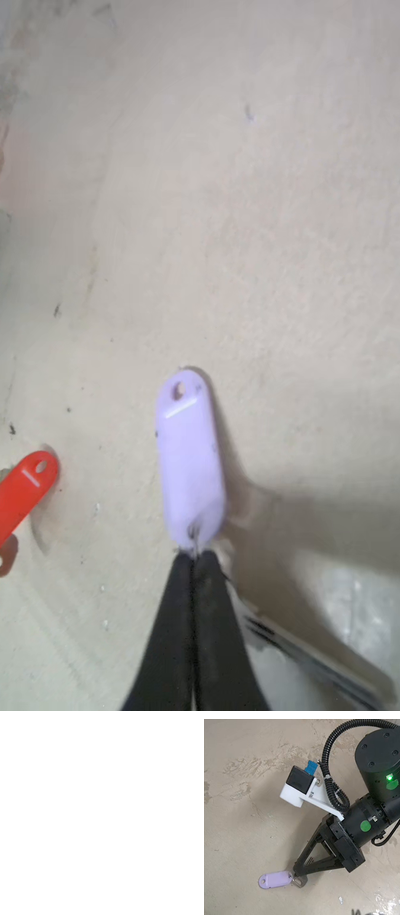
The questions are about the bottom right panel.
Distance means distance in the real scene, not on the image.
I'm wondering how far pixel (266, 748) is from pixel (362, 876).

~333 millimeters

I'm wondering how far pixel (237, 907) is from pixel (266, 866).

~66 millimeters

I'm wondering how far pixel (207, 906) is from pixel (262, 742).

~332 millimeters

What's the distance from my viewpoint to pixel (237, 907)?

The camera is 311 millimeters from pixel (237, 907).

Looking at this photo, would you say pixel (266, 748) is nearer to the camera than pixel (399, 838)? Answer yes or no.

no

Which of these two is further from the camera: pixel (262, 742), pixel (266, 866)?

Probably pixel (262, 742).

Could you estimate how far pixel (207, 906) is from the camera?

The depth is 312 millimeters.

